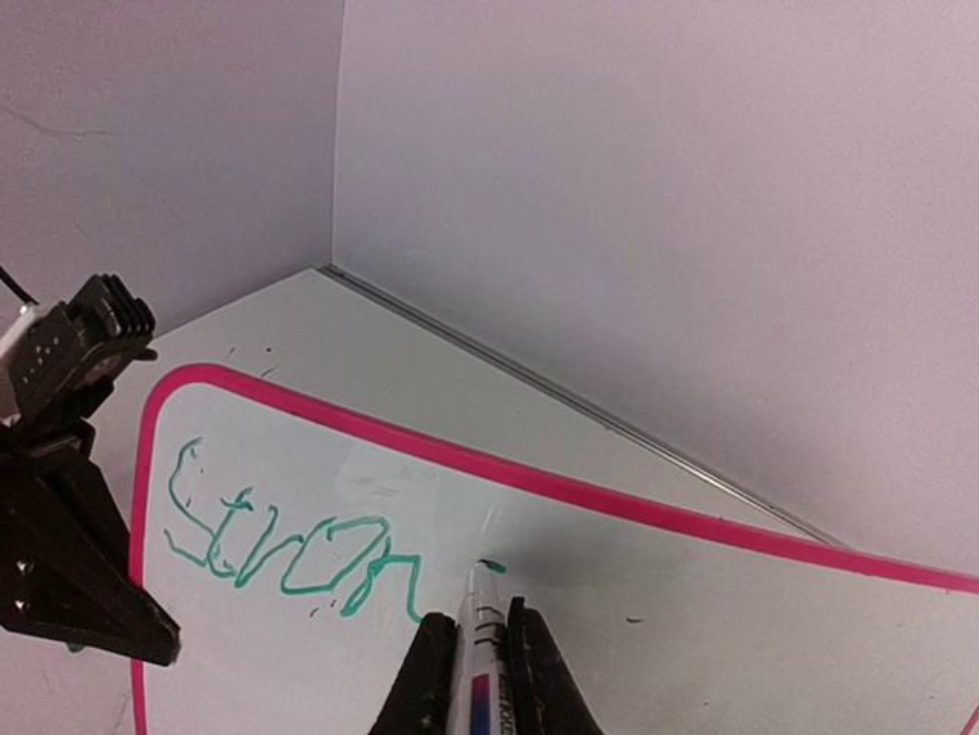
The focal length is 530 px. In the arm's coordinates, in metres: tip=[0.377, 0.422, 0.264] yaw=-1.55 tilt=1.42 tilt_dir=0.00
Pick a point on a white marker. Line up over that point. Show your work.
White marker: at (487, 651)
Where the gripper would land: (490, 632)
Error right in the image: about -0.003 m
Error up in the image: about -0.011 m
Image right, in the arm's axes = (cos(yaw), sin(yaw)) = (cos(-1.55), sin(-1.55)) = (0.021, -1.000)
Image up, in the arm's axes = (-sin(yaw), cos(yaw)) = (1.000, 0.021)
Move = error right * image right + error up * image up = -0.003 * (0.021, -1.000) + (-0.011) * (1.000, 0.021) = (-0.011, 0.003) m
New position = tip + move = (0.377, 0.422) + (-0.011, 0.003) = (0.366, 0.425) m
Length of the move = sqrt((-0.011)^2 + 0.003^2) = 0.011 m
Lined up before the move (within 0.02 m)? 0.011 < 0.02, so yes
